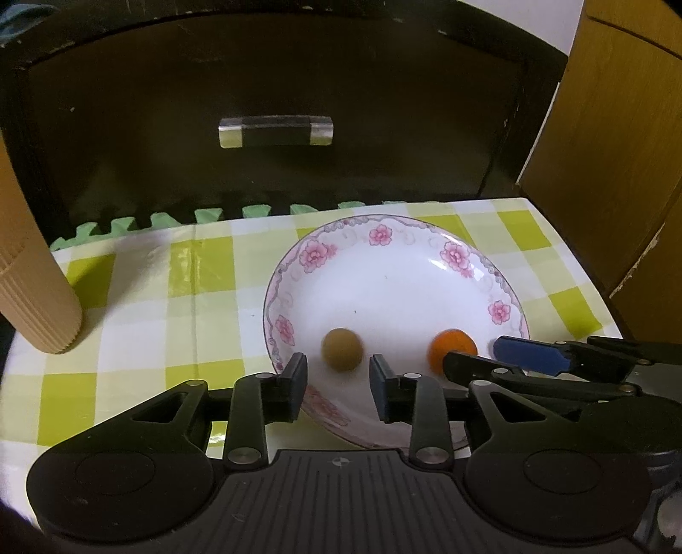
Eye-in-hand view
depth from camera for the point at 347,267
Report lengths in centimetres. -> 24.6 centimetres
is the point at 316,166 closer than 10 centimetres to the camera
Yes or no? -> no
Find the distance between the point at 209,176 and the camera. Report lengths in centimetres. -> 25.8 centimetres
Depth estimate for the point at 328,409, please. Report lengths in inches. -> 6.7 inches
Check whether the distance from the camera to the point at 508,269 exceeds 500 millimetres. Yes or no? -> no
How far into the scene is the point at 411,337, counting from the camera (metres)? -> 0.223 metres
